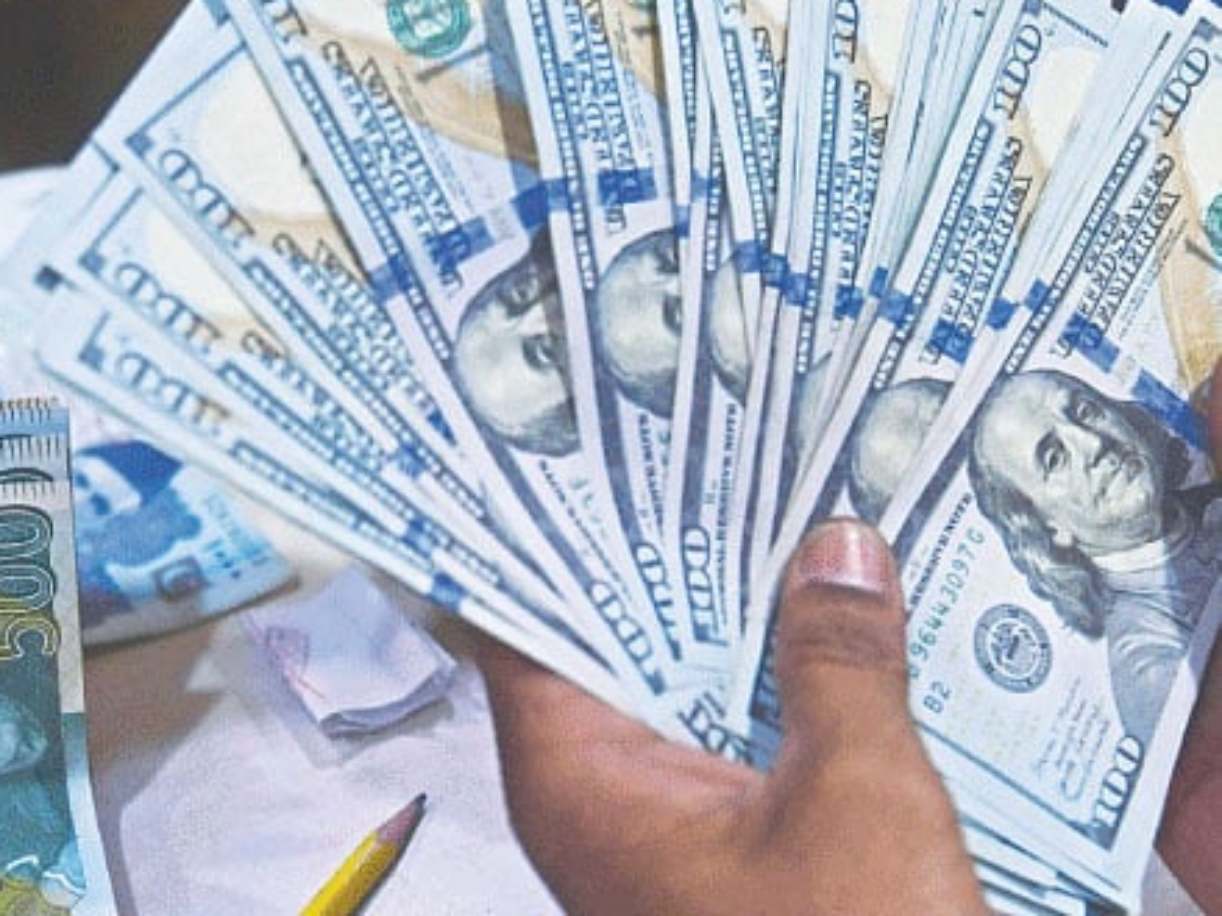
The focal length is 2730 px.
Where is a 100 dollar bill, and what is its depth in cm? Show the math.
Location: (1086, 494)
Opposite edges: (1028, 845), (1195, 9)
Size in the image = sqrt((1195 - 1028)^2 + (845 - 9)^2) = 853 px
Physical size: about 14.5 cm
Distance = focal length * physical size / size in the image = 2730 * 14.5 / 853 = 46.4 cm
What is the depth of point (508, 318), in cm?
49.7
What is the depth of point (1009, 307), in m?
0.468
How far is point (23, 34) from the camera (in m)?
0.694
